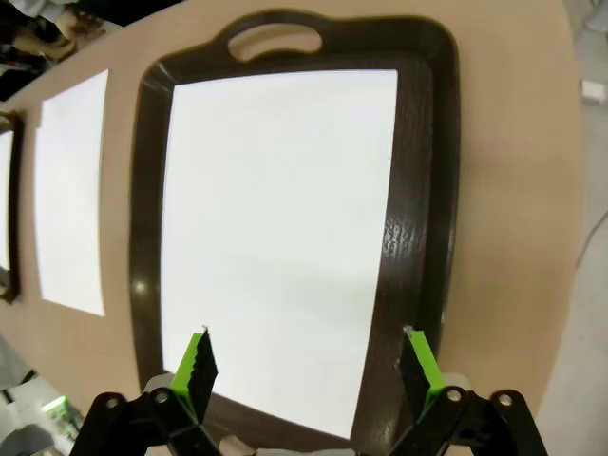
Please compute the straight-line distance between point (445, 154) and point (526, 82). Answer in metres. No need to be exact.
Somewhere around 0.09 metres.
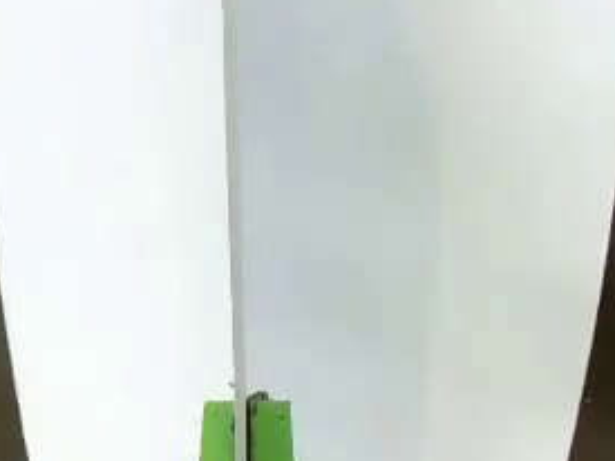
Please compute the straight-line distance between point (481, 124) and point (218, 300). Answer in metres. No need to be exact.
Somewhere around 0.10 metres.
